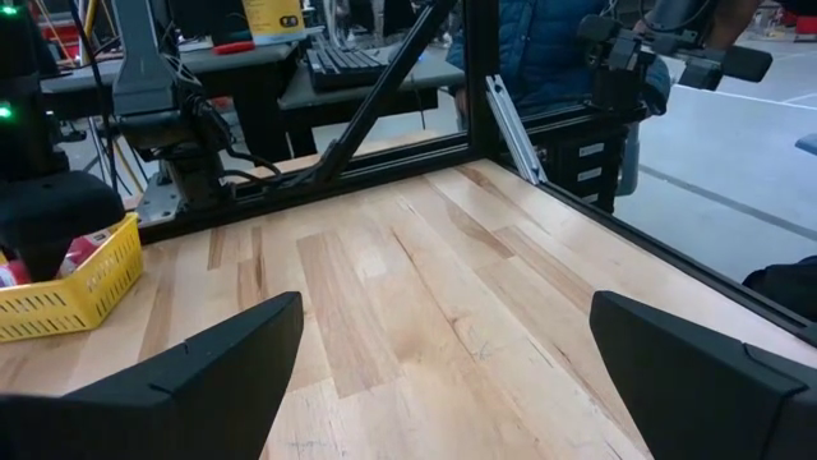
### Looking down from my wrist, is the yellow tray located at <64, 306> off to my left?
Yes.

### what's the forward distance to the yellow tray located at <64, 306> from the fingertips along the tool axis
18.2cm or so.

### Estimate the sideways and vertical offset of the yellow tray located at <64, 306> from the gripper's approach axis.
Go 28.2cm to the left and 10.6cm down.

